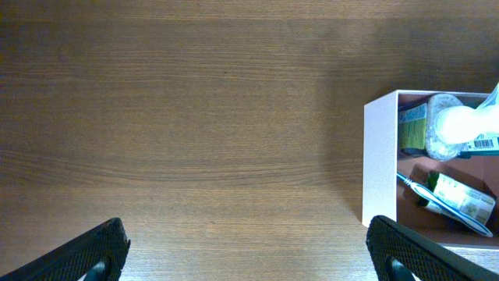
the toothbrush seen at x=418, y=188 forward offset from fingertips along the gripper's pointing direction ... 23.4 centimetres.
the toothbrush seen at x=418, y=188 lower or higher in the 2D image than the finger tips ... Higher.
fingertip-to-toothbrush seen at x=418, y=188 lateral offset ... Right: 24.7 centimetres.
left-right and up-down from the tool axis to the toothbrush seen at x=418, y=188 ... Right: 24.7 centimetres, down: 15.5 centimetres.
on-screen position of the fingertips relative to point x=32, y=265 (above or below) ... Above.
